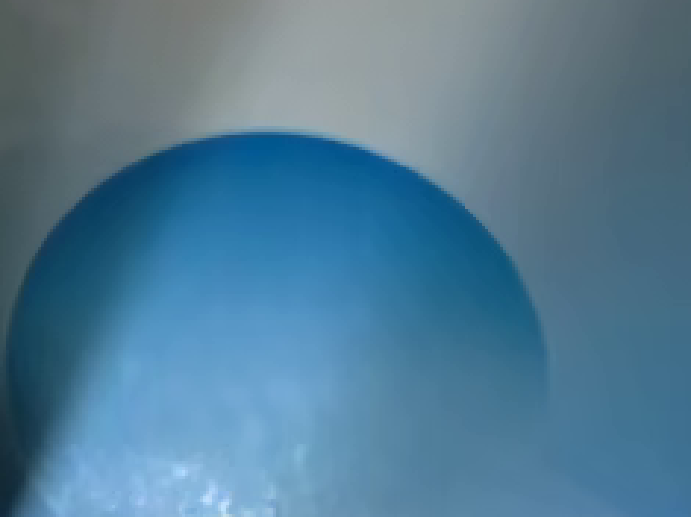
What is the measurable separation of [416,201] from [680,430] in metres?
0.03

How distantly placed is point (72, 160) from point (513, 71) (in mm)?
33

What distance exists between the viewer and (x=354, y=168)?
0.07 m

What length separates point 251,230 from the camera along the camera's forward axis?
0.07m

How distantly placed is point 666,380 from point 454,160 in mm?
24

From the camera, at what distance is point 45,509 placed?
0.08 m

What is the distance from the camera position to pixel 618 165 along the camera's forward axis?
0.07 meters

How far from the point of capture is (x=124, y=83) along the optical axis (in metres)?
0.07

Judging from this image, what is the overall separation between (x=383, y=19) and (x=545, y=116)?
0.01m

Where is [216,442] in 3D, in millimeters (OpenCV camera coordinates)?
(-11, 15, 78)

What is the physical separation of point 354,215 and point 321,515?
0.03 m

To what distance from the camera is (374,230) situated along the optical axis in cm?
7.2

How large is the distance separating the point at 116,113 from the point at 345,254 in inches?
0.78

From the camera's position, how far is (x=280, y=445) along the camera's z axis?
7.8 centimetres

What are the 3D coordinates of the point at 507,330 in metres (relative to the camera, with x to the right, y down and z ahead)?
(0.012, 0.006, 0.075)

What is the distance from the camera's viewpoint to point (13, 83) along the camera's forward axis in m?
0.07

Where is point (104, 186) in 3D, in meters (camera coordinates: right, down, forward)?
(-0.018, -0.005, 0.071)

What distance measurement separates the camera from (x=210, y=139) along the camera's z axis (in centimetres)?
7.0
